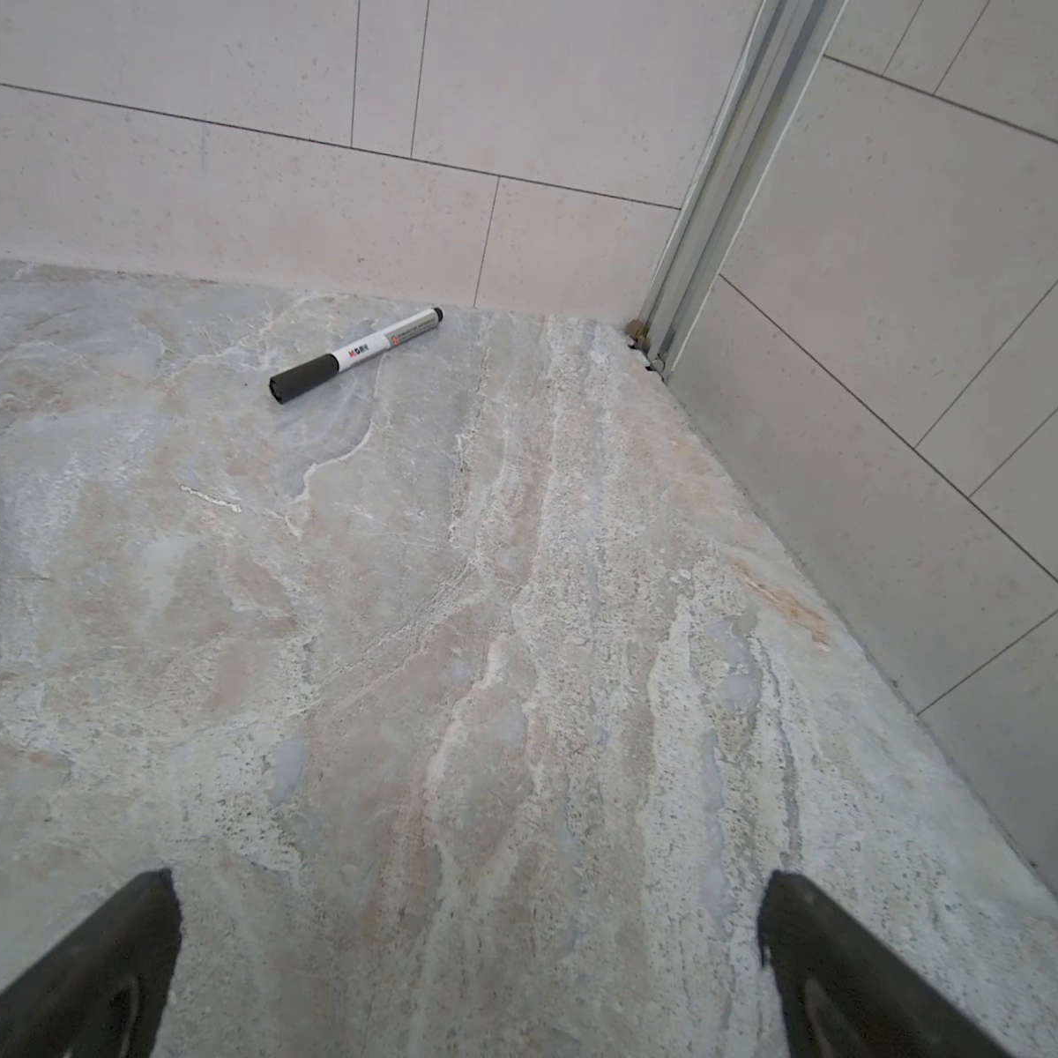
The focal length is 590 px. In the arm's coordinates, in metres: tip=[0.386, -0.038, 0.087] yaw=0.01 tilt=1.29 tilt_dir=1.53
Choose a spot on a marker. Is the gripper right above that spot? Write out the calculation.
Marker: pixel (354, 355)
Where the gripper would land: (406, 1014)
Error right in the image ≈ -0.054 m
Error up in the image ≈ 0.306 m
Image right, in the arm's axes = (cos(yaw), sin(yaw)) = (cos(0.01), sin(0.01)) = (1.000, 0.010)
Image up, in the arm's axes = (-sin(yaw), cos(yaw)) = (-0.010, 1.000)
Move = error right × image right + error up × image up = -0.054 × (1.000, 0.010) + 0.306 × (-0.010, 1.000) = (-0.057, 0.305) m
New position = tip + move = (0.386, -0.038) + (-0.057, 0.305) = (0.329, 0.267) m
Distance to move = √((-0.057)² + 0.305²) = 0.310 m
Lined up (within 0.02 m)? 0.310 ≥ 0.02, so no
